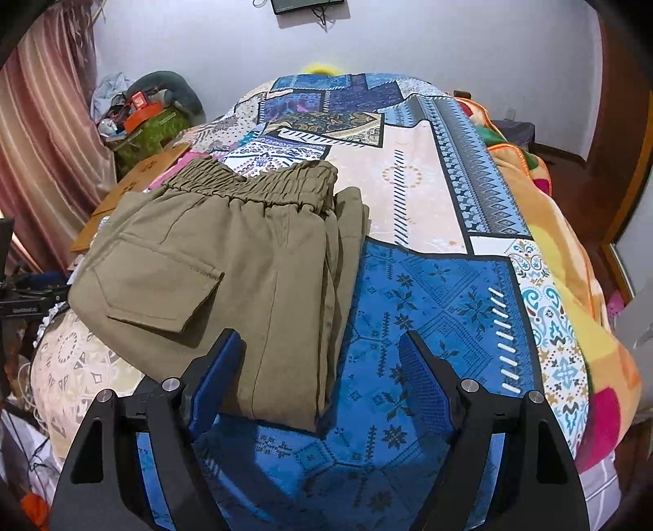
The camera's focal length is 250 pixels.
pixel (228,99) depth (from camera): 1349 millimetres
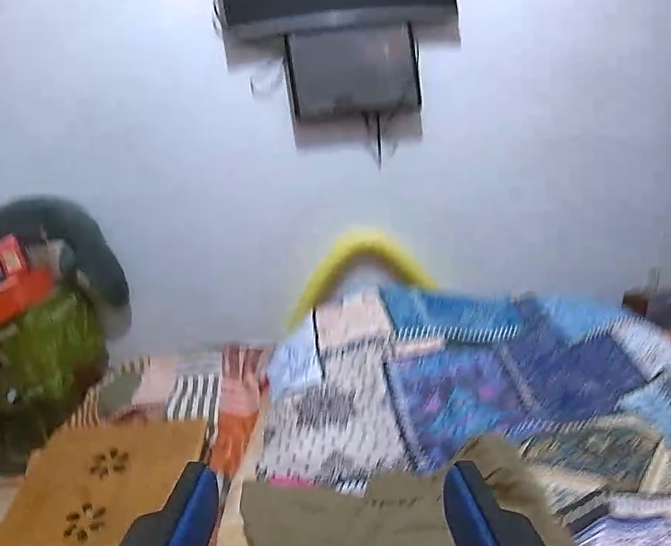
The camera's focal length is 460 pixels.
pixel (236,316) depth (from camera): 1638 millimetres
